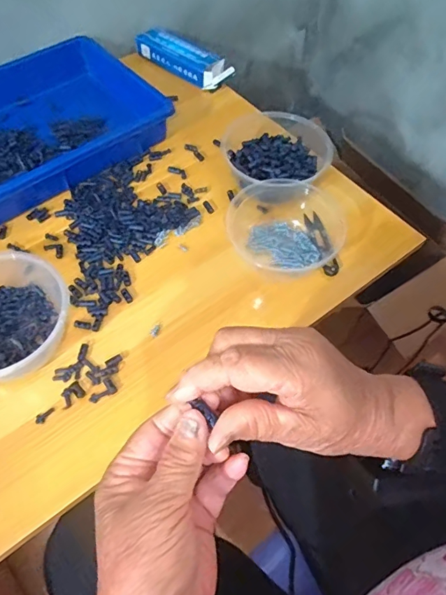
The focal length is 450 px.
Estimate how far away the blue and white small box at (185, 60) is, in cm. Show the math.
Edges: (135, 37), (227, 79)
Actual span ≈ 17.2 cm
Span in the image = √((227 − 135)² + (79 − 37)²) = 101 px
Distance = focal length × actual span / span in the image = 450 × 17.2 / 101 = 76.6 cm
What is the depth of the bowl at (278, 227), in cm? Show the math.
Edges: (226, 227), (346, 227)
Actual span ≈ 14.5 cm
Span in the image = 346 − 226 = 120 px
Distance = focal length × actual span / span in the image = 450 × 14.5 / 120 = 54.4 cm
